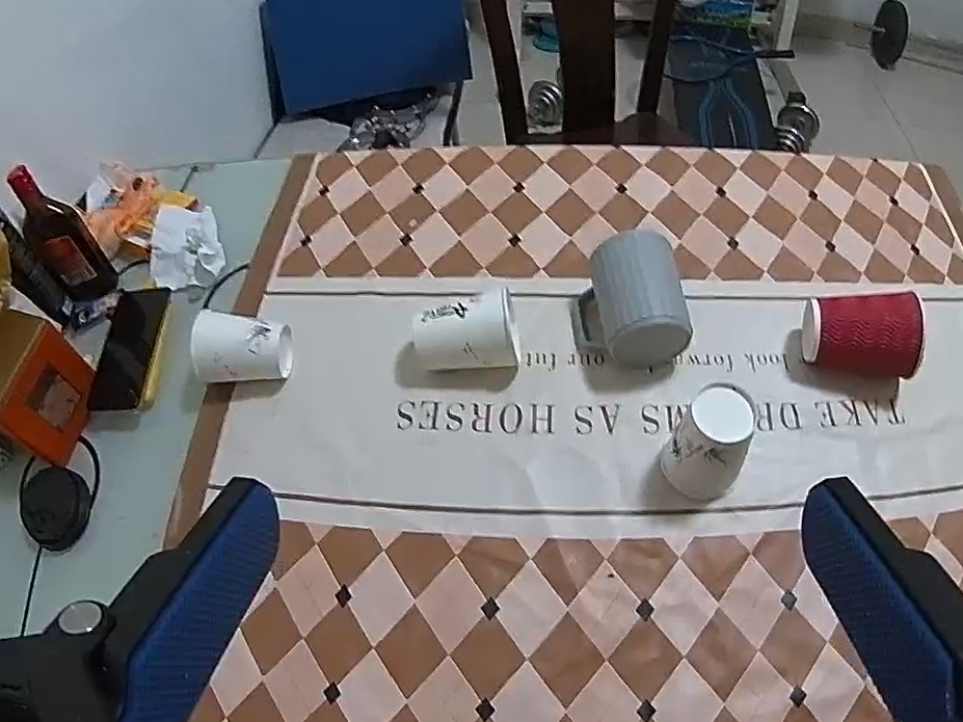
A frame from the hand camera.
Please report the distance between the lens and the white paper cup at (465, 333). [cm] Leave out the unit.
54.8

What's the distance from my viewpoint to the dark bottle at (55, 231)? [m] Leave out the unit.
0.571

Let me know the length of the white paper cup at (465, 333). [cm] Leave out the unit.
9.4

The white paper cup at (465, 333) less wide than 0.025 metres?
No

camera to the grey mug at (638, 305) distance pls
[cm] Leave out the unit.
53.8

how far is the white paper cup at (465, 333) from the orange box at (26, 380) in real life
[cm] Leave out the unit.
43.7

